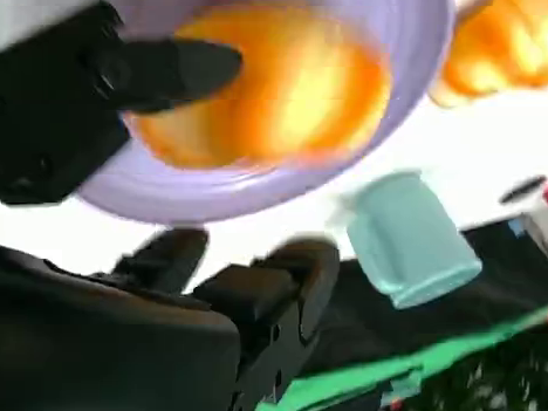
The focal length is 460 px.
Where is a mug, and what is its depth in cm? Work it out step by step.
Position in the image: (415, 255)
Opposite edges: (363, 270), (446, 214)
Size in pixels = √((446 - 363)² + (270 - 214)²) = 100 px
Actual size ≈ 8.4 cm
Distance = focal length × actual size / size in pixels = 460 × 8.4 / 100 = 38.6 cm
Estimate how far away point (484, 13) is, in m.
0.234
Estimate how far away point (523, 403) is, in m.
3.565
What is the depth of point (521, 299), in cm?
88.0
